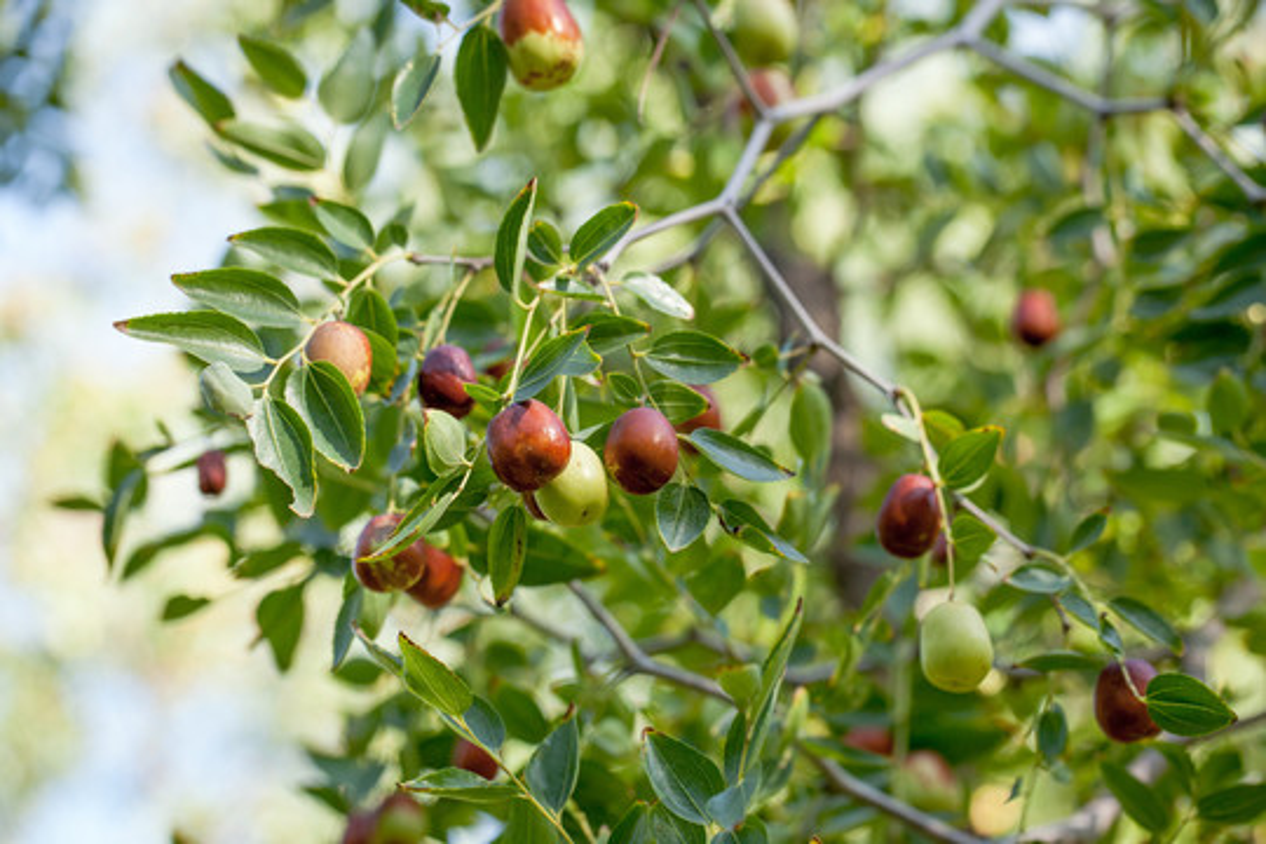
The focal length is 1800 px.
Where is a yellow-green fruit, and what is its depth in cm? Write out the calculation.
Location: (955, 648)
Edge pixels: (948, 601), (962, 692)
Size in the image = √((962 − 948)² + (692 − 601)²) = 92 px
Real size ≈ 2.5 cm
Depth = focal length × real size ÷ size in the image = 1800 × 2.5 ÷ 92 = 48.9 cm
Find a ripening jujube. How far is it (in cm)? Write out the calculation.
Location: (528, 446)
Edge pixels: (523, 402), (533, 491)
Size in the image = √((533 − 523)² + (491 − 402)²) = 90 px
Real size ≈ 2.1 cm
Depth = focal length × real size ÷ size in the image = 1800 × 2.1 ÷ 90 = 42.0 cm
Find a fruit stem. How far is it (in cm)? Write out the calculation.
Location: (936, 479)
Edge pixels: (908, 390), (953, 599)
Size in the image = √((953 − 908)² + (599 − 390)²) = 214 px
Real size ≈ 5.9 cm
Depth = focal length × real size ÷ size in the image = 1800 × 5.9 ÷ 214 = 49.6 cm
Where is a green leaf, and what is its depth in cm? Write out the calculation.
Location: (202, 336)
Edge pixels: (118, 322), (266, 355)
Size in the image = √((266 − 118)² + (355 − 322)²) = 152 px
Real size ≈ 3.8 cm
Depth = focal length × real size ÷ size in the image = 1800 × 3.8 ÷ 152 = 45.0 cm
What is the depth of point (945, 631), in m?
0.490
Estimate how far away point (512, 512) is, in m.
0.461
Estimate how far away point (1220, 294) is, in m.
0.657
